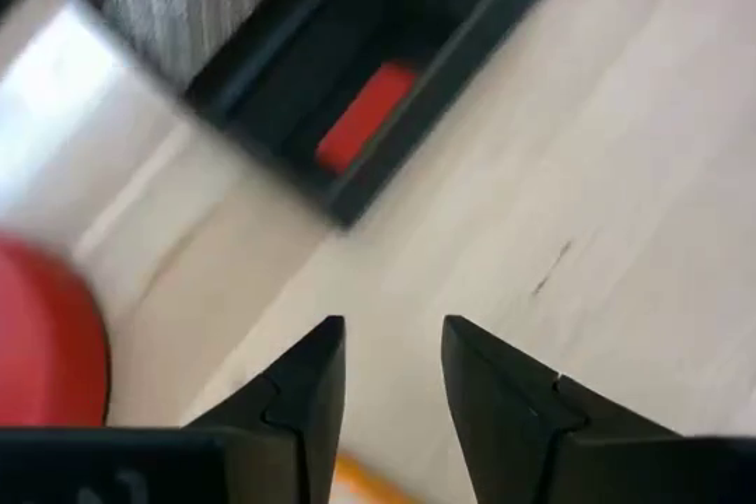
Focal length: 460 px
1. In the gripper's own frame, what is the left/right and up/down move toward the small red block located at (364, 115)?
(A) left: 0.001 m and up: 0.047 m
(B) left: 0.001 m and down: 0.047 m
A
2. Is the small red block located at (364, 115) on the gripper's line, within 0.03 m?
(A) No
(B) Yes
A
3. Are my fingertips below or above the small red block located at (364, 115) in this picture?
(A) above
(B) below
B
